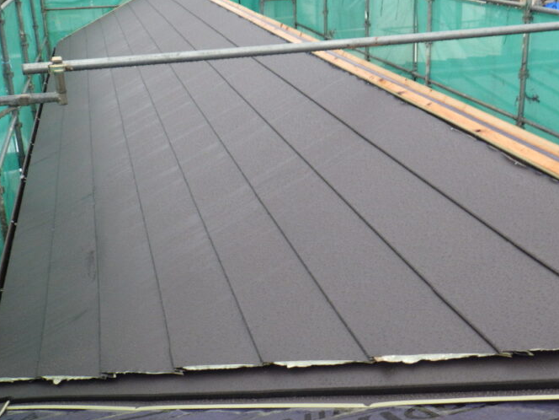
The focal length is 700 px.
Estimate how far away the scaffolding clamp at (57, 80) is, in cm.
312.0
